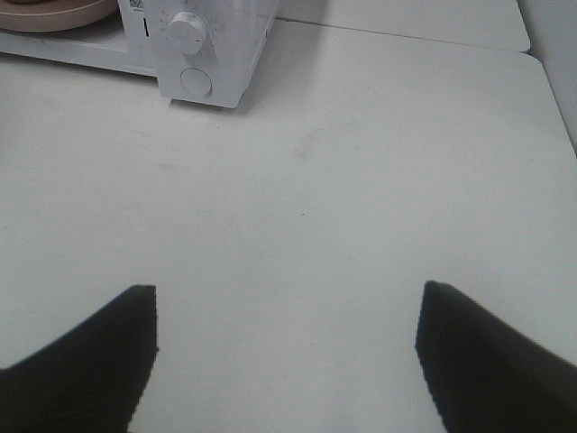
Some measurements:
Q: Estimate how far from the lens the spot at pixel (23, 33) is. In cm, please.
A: Roughly 52.2 centimeters from the viewpoint.
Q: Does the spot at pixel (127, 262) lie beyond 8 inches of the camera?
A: Yes.
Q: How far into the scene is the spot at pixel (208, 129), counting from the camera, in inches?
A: Roughly 20.7 inches from the viewpoint.
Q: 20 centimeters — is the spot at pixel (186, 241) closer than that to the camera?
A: No.
